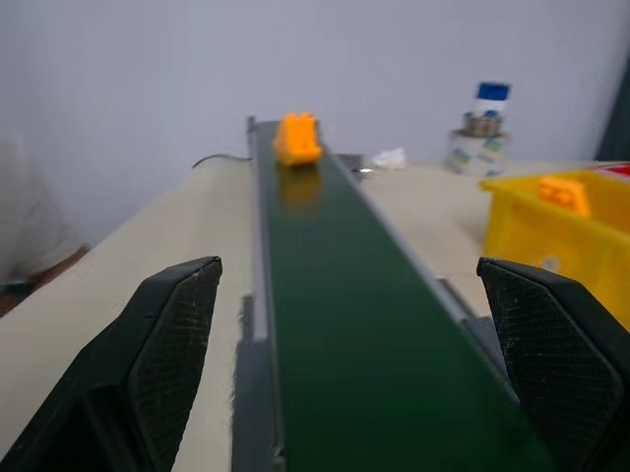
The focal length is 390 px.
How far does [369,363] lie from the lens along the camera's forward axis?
12.9cm

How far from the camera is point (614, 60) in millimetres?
755

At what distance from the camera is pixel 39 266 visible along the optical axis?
641 millimetres

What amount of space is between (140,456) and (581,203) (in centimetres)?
32.4

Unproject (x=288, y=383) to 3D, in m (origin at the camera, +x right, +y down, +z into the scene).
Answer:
(-0.008, 0.048, 0.127)

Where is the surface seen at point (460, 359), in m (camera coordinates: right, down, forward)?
(0.048, 0.041, 0.129)

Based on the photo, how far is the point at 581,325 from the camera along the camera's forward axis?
66 millimetres

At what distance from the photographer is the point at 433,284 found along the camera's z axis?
0.604ft

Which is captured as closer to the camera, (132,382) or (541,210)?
(132,382)

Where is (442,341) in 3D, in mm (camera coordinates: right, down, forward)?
(46, 38, 141)

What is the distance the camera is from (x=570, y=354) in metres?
0.07

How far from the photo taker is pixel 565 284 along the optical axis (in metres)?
0.08

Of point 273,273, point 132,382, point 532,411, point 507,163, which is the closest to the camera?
point 132,382

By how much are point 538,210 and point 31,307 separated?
39.7 cm

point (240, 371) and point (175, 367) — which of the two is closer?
point (175, 367)

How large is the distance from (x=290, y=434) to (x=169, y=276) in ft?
0.19

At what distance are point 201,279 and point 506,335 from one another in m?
0.07

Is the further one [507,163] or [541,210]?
[507,163]

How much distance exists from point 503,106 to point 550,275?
0.61 metres

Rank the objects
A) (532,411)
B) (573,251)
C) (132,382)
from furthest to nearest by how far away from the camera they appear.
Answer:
(573,251), (532,411), (132,382)

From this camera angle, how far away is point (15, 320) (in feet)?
0.92

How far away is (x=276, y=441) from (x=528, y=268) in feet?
0.25

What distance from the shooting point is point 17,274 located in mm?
619
